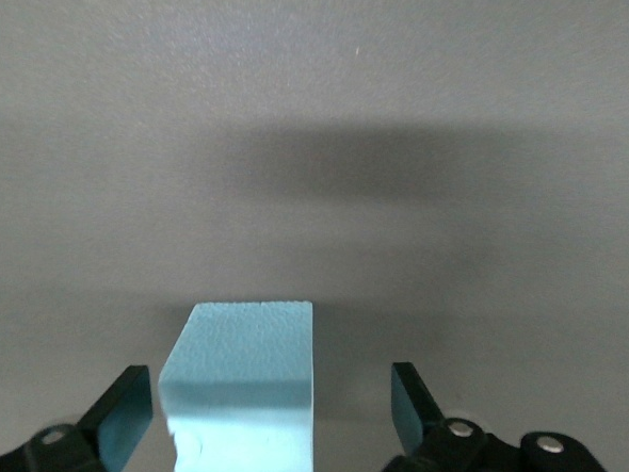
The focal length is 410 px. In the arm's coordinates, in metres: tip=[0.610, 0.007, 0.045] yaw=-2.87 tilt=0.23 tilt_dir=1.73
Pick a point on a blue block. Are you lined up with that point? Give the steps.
Blue block: at (239, 385)
Going straight down, the gripper lands at: (272, 390)
Offset right in the image: about -0.009 m
Offset up in the image: about 0.015 m
Image right, in the arm's axes = (cos(yaw), sin(yaw)) = (cos(-2.87), sin(-2.87)) = (-0.963, -0.268)
Image up, in the arm's axes = (-sin(yaw), cos(yaw)) = (0.268, -0.963)
Move = offset right * image right + offset up * image up = -0.009 * (-0.963, -0.268) + 0.015 * (0.268, -0.963) = (0.013, -0.012) m
Target = tip + move = (0.610, 0.007) + (0.013, -0.012) = (0.623, -0.005) m
Length of the move = sqrt(0.013^2 + (-0.012)^2) = 0.018 m
Lined up (within 0.02 m)? 0.018 < 0.02, so yes
